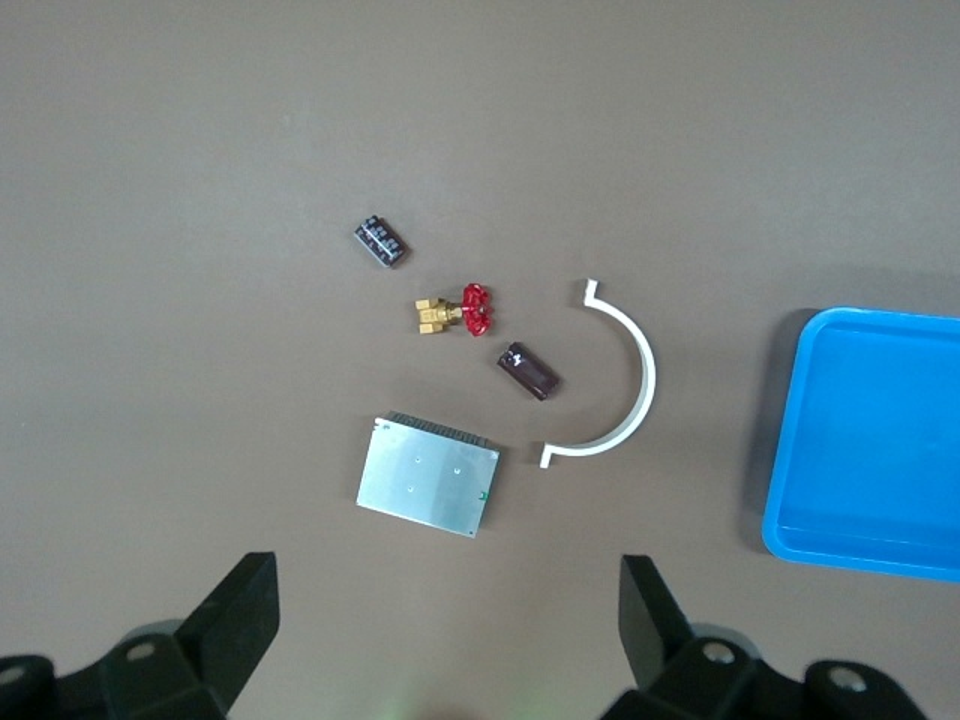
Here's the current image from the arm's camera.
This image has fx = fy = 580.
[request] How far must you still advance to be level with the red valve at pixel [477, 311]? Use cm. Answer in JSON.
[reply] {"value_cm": 40.6}
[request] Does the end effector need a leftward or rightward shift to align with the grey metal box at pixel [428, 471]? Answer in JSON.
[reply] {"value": "left"}
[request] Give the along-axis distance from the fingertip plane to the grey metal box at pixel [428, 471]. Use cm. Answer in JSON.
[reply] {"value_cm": 42.5}
